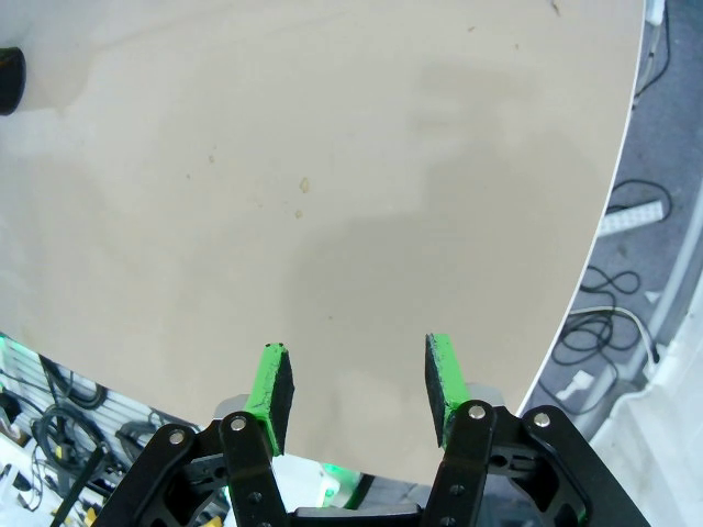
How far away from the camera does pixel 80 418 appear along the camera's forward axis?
66.3cm

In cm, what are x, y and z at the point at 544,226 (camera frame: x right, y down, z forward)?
(14.2, -3.3, 27.0)

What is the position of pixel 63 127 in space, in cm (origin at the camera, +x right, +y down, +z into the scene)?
(-27.8, -13.8, 29.4)

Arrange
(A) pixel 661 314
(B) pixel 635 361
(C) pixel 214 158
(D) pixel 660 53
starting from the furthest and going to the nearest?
(B) pixel 635 361 → (A) pixel 661 314 → (D) pixel 660 53 → (C) pixel 214 158

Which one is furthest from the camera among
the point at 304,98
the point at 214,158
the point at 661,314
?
the point at 661,314

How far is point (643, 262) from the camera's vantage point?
1097mm

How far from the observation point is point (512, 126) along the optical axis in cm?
24.7

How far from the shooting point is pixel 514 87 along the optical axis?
0.777ft

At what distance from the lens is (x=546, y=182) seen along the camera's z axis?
258 millimetres

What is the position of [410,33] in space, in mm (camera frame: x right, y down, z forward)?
(39, -160, 234)

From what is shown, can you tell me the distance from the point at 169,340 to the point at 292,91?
0.26 m

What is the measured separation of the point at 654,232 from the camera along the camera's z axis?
1.05 m

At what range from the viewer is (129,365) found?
0.39 meters

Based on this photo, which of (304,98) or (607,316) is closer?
(304,98)

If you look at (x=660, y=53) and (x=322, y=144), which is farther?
(x=660, y=53)

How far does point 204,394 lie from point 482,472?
363mm

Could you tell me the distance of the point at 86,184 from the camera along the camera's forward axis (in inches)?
12.28

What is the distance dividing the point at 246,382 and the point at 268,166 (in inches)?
8.08

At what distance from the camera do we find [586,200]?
10.11 inches

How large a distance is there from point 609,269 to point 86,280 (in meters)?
1.36

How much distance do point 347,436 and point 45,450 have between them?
0.81 meters

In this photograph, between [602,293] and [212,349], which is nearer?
[212,349]

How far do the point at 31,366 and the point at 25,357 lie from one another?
23mm
